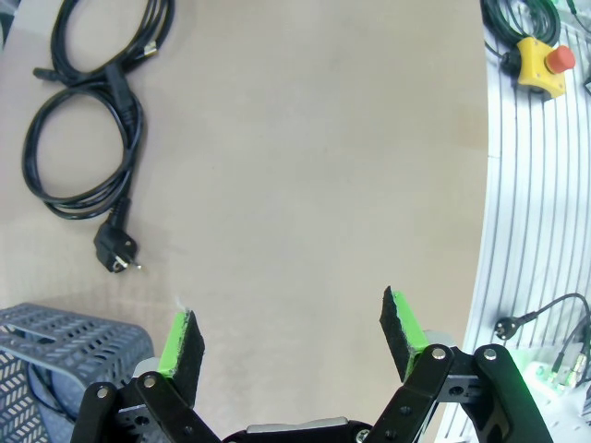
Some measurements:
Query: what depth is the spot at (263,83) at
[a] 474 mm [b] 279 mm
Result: b
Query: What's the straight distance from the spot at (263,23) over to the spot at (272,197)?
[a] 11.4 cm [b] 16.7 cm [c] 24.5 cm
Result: b
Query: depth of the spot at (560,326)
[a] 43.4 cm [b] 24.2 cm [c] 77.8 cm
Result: a
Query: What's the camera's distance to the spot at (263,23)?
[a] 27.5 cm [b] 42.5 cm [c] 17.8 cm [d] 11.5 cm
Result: a
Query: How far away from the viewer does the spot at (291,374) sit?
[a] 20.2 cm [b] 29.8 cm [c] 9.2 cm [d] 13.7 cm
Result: b
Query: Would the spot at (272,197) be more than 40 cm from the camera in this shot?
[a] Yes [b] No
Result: b
